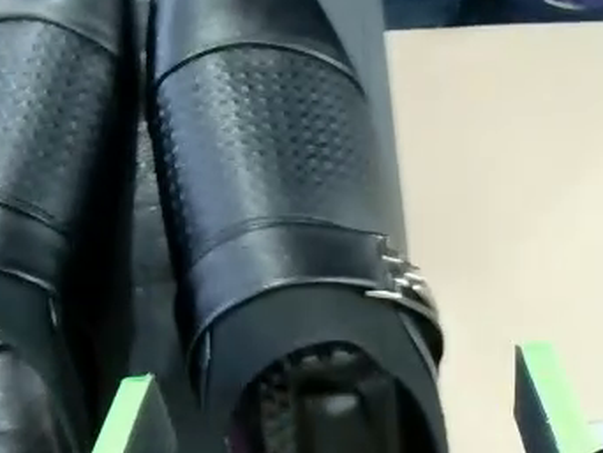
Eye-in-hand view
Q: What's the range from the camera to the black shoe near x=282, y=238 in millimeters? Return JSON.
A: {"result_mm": 168}
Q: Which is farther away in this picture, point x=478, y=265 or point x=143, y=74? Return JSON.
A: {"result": "point x=478, y=265"}
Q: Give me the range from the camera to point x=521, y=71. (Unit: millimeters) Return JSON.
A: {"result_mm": 390}
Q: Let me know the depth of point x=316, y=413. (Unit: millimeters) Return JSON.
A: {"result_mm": 153}
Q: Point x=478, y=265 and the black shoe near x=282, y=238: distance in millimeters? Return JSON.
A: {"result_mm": 221}
